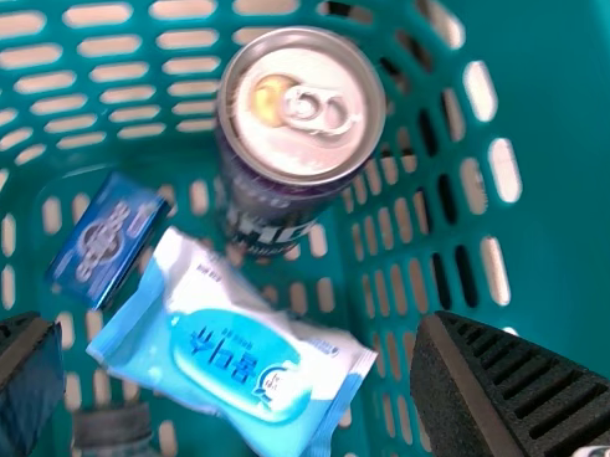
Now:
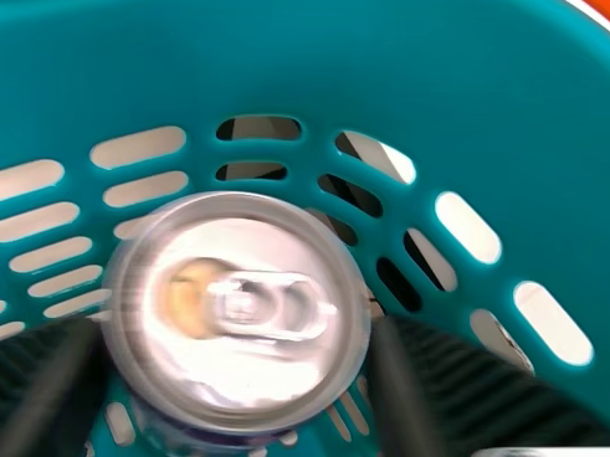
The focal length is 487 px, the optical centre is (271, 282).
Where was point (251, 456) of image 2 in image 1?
[286, 254]
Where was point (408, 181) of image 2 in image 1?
[455, 46]
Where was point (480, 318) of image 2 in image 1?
[466, 165]
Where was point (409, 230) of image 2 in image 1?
[446, 89]
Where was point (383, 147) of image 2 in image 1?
[447, 14]
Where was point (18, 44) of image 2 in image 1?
out of view
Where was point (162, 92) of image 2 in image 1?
out of view
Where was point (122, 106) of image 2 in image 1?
out of view
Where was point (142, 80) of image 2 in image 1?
out of view
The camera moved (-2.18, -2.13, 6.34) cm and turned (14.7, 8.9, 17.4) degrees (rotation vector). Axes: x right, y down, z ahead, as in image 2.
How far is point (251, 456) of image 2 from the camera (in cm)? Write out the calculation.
Match in image 1: (286, 254)
Lens distortion: small
Corrected for the turn = (286, 254) rotated by (-14.7, -8.9, -17.4) degrees = (220, 387)
Disparity in y = 387 − 456 = -69 px
Pixels from centre = 387 − 282 = 105 px
Depth = (focal length × move down − pixels from centre × move ahead) / disparity = (487 × (-2.13) − 105 × 6.34) / (-69) = (-1037.31 − 665.7) / (-69) = -1703.01 / (-69) = 24.7 cm
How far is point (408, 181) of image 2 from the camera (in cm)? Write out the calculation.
Match in image 1: (455, 46)
Lens distortion: small
Corrected for the turn = (455, 46) rotated by (-14.7, -8.9, -17.4) degrees = (310, 163)
Disparity in x = 310 − 408 = -98 px
Pixels from centre = 310 − 271 = 39 px
Depth = (focal length × move right − pixels from centre × move ahead) / disparity = (487 × (-2.18) − 39 × 6.34) / (-98) = (-1061.66 − 247.26) / (-98) = -1308.92 / (-98) = 13.4 cm
